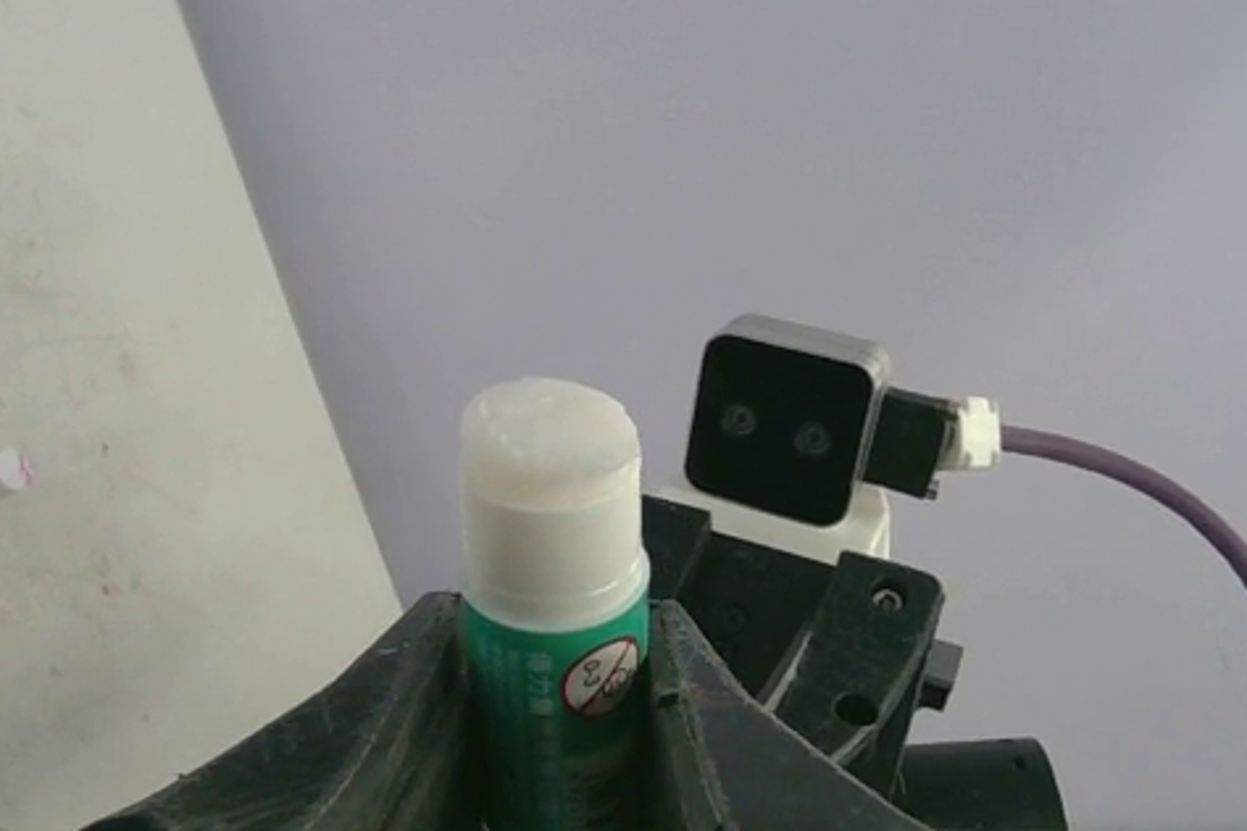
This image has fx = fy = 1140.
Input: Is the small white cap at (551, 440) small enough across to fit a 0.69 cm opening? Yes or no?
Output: No
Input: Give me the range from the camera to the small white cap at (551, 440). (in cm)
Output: Roughly 10.9 cm from the viewpoint.
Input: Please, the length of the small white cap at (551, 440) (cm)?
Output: My estimate is 2.5 cm.
